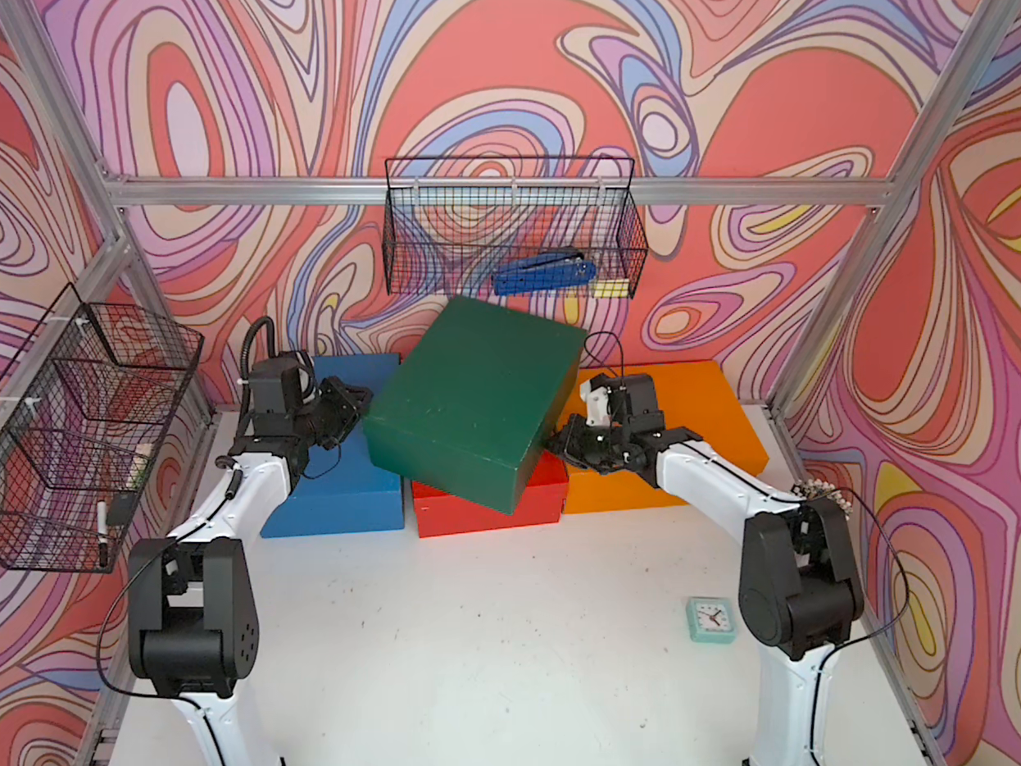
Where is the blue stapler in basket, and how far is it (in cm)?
(548, 271), 83.1 cm
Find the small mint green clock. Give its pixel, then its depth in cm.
(711, 624), 91.1 cm
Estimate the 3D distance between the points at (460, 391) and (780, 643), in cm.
54.7
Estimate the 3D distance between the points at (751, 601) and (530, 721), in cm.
38.9
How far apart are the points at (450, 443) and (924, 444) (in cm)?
69.3
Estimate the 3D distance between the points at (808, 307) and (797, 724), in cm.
78.9
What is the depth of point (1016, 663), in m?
0.729
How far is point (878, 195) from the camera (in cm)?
91.4
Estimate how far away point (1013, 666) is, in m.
0.733
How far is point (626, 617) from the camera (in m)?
0.939
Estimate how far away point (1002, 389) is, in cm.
74.2
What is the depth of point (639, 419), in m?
0.790
